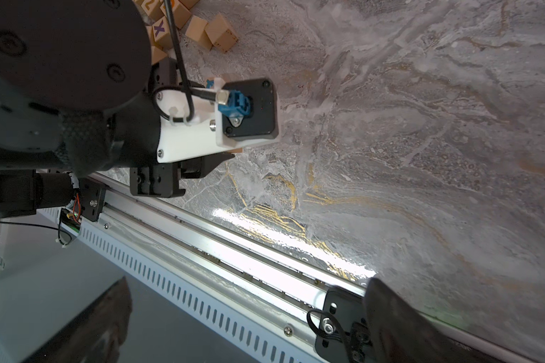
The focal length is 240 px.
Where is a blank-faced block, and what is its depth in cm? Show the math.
Position in the image: (219, 30)
Edge pixels: (211, 42), (230, 25)
Size in the image = sqrt((230 - 211)^2 + (42 - 25)^2) = 25 px
Physical size: about 3.2 cm
Depth = focal length * physical size / size in the image = 240 * 3.2 / 25 = 30.7 cm
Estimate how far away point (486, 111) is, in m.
0.22
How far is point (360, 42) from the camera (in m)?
0.27
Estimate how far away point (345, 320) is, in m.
0.25
